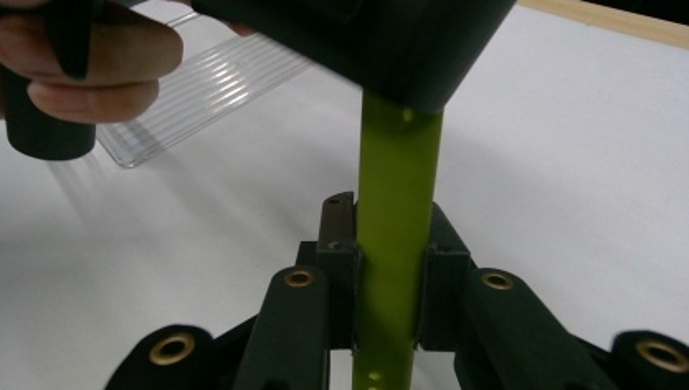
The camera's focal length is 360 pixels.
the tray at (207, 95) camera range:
287mm
